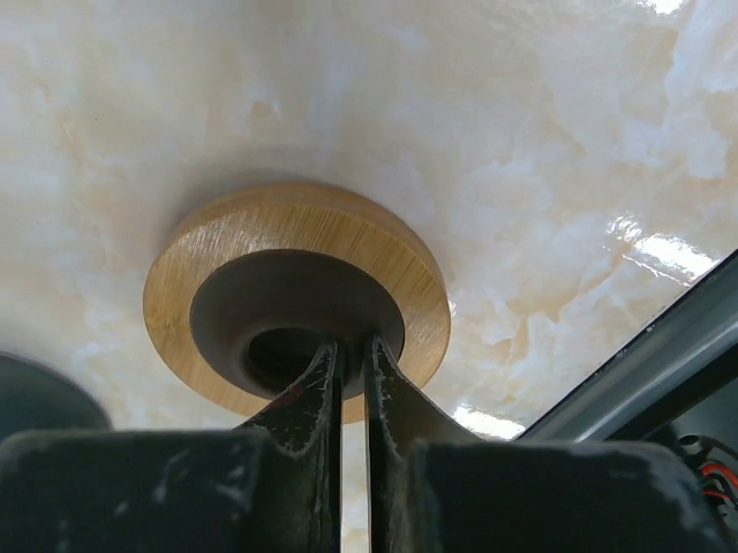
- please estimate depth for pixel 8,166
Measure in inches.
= 5.3
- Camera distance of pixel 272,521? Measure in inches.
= 1.3
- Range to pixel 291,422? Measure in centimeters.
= 7.8
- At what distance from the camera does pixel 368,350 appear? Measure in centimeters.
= 12.6
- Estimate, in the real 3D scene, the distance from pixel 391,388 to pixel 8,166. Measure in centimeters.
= 13.2
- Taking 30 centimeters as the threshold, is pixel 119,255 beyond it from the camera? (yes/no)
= No
